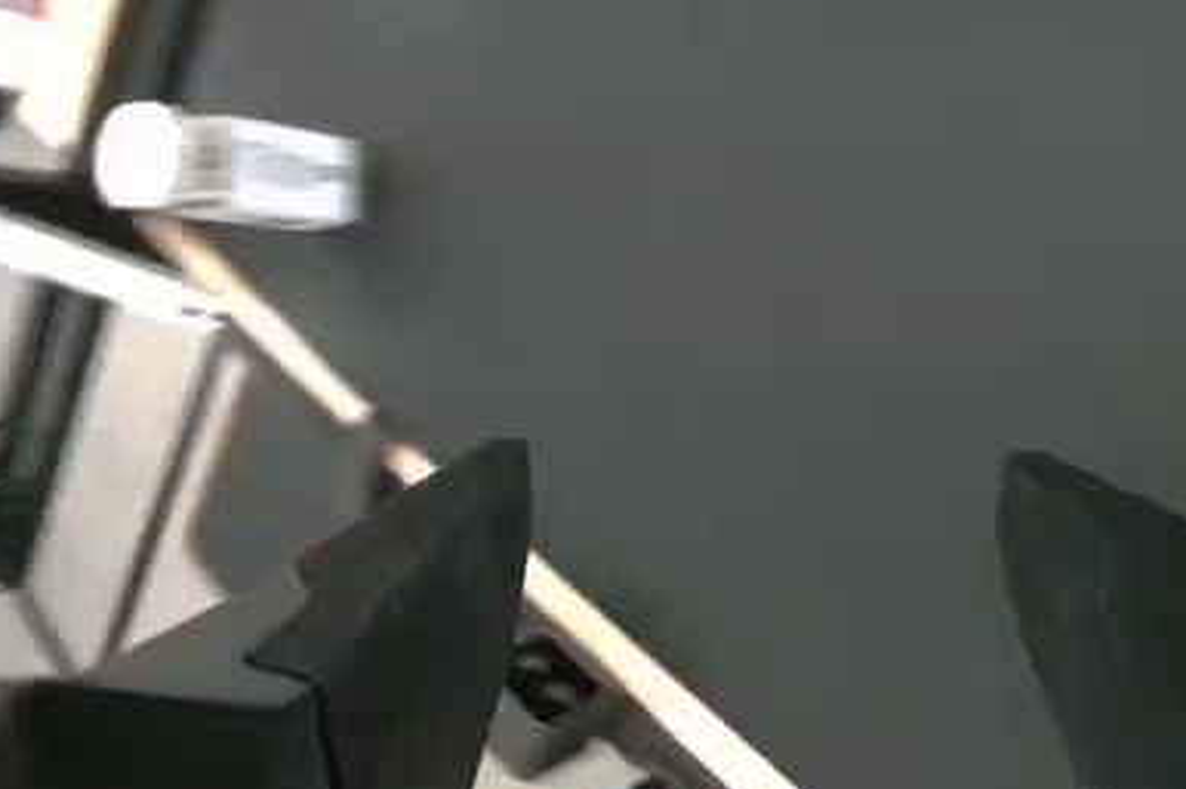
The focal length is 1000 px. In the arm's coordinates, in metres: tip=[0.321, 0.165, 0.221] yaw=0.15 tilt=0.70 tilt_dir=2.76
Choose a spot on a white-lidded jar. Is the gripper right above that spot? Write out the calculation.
White-lidded jar: pixel (214, 167)
Where the gripper would land: (1172, 359)
Offset right in the picture ~ -0.368 m
Offset up in the picture ~ 0.071 m
Picture right, in the arm's axes = (cos(yaw), sin(yaw)) = (cos(0.15), sin(0.15)) = (0.989, 0.149)
Picture up, in the arm's axes = (-sin(yaw), cos(yaw)) = (-0.149, 0.989)
Move = offset right * picture right + offset up * picture up = -0.368 * (0.989, 0.149) + 0.071 * (-0.149, 0.989) = (-0.375, 0.015) m
Target = tip + move = (0.321, 0.165) + (-0.375, 0.015) = (-0.054, 0.180) m
Length of the move = sqrt((-0.375)**2 + 0.015**2) = 0.375 m
Lined up (within 0.02 m)? 0.375 >= 0.02, so no
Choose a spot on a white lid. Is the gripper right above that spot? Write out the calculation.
White lid: pixel (137, 149)
Where the gripper would land: (1172, 359)
Offset right in the picture ~ -0.384 m
Offset up in the picture ~ 0.077 m
Picture right, in the arm's axes = (cos(yaw), sin(yaw)) = (cos(0.15), sin(0.15)) = (0.989, 0.149)
Picture up, in the arm's axes = (-sin(yaw), cos(yaw)) = (-0.149, 0.989)
Move = offset right * picture right + offset up * picture up = -0.384 * (0.989, 0.149) + 0.077 * (-0.149, 0.989) = (-0.391, 0.019) m
Target = tip + move = (0.321, 0.165) + (-0.391, 0.019) = (-0.070, 0.184) m
Length of the move = sqrt((-0.391)**2 + 0.019**2) = 0.391 m
Lined up (within 0.02 m)? 0.391 >= 0.02, so no
